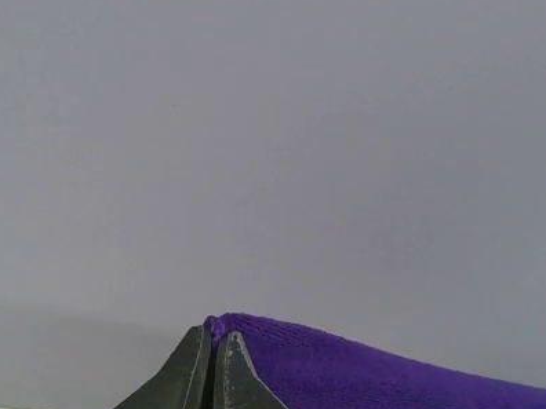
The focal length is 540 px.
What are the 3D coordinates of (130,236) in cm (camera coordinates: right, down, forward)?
(-7.7, 1.7, 28.4)

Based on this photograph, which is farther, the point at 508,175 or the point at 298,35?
the point at 508,175

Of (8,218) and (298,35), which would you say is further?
(8,218)

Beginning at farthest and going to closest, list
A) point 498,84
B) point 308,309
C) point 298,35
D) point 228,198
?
point 308,309, point 228,198, point 498,84, point 298,35

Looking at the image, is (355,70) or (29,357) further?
(29,357)

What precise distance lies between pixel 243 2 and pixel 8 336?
0.870 ft

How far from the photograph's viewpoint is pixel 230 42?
212mm

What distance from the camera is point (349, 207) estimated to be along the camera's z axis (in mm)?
290

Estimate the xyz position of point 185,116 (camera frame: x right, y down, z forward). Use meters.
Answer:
(-0.038, -0.038, 0.234)

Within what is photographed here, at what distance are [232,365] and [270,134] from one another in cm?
15.2

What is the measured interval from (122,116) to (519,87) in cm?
17.4

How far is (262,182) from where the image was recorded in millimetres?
269

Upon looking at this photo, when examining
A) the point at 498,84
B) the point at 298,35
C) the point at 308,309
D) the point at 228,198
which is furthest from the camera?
the point at 308,309

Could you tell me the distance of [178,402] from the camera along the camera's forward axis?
0.293 ft

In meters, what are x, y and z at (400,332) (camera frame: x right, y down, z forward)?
(0.094, 0.095, 0.397)

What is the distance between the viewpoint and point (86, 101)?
0.726ft

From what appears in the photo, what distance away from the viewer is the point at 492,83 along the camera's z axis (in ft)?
0.80

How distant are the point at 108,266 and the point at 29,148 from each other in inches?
3.53

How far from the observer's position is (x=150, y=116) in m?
0.23

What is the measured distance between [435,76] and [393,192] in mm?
68

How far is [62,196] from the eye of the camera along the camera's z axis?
0.26 m

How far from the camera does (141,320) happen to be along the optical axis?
1.122ft

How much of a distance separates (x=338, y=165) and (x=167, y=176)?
83 mm
